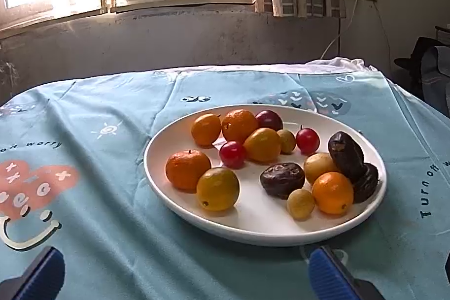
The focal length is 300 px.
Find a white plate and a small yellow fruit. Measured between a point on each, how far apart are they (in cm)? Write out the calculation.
White plate: at (258, 219), depth ≈ 26.1 cm
Small yellow fruit: at (301, 203), depth ≈ 24.7 cm
Gap across the image ≈ 3.9 cm
Depth gap = 26.1 - 24.7 = 1.4 cm
Distance = sqrt(gap across the image^2 + depth gap^2) = sqrt(3.9^2 + 1.4^2) = 4.1 cm
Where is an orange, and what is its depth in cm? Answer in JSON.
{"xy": [331, 190], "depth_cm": 24.4}
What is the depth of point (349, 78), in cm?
55.0
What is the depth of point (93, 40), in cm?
105.6
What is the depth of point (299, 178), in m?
0.271
